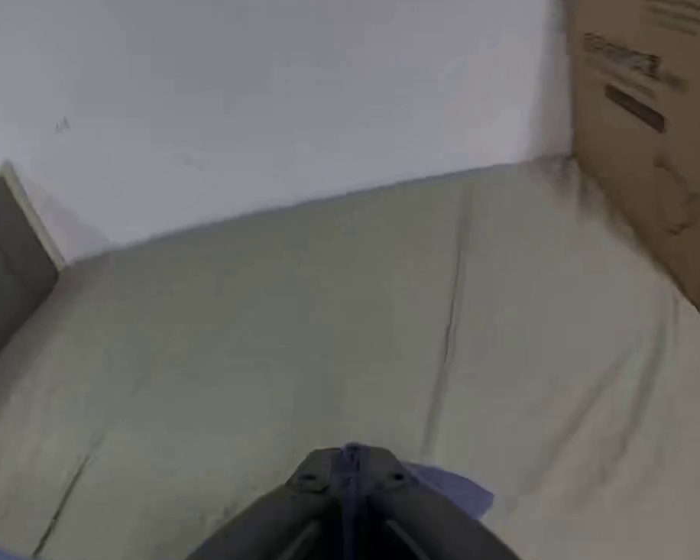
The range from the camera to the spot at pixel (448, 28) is 817 mm.
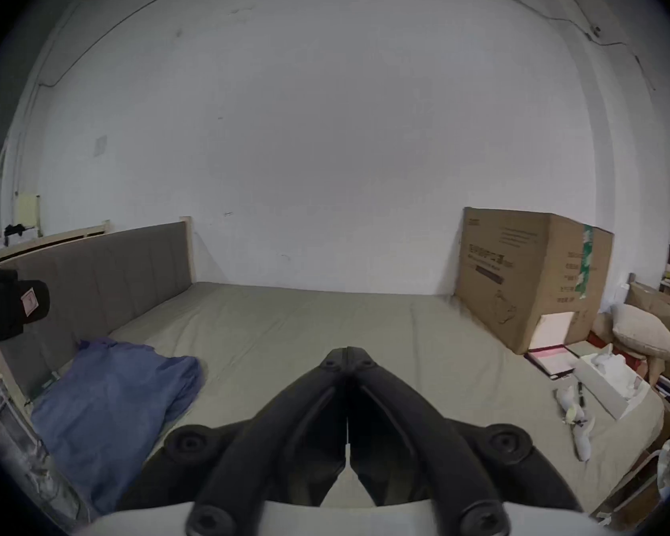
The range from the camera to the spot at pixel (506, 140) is 882 mm.
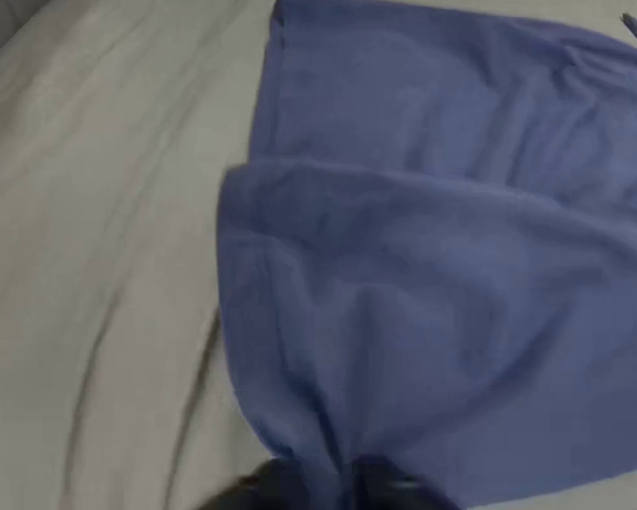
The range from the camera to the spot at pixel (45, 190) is 200 mm.
